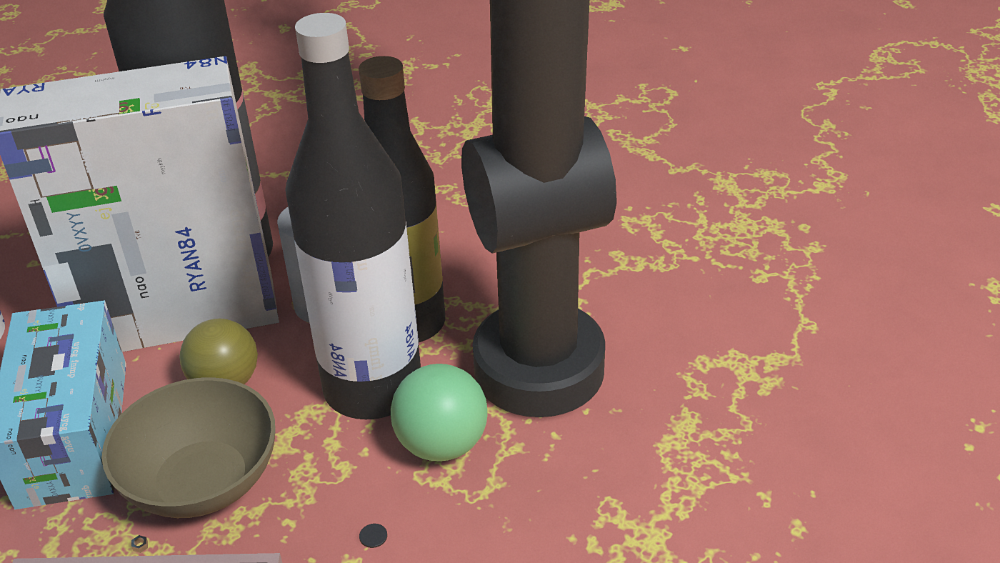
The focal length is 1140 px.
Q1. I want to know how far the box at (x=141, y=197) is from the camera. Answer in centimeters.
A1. 82.1 cm

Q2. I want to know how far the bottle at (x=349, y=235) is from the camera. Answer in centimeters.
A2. 73.1 cm

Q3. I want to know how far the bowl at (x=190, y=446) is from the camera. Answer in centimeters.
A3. 82.1 cm

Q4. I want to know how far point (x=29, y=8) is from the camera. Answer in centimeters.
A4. 136.7 cm

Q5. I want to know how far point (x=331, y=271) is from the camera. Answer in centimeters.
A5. 75.1 cm

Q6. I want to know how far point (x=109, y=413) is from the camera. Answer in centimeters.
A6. 81.6 cm

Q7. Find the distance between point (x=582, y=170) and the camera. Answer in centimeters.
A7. 72.8 cm

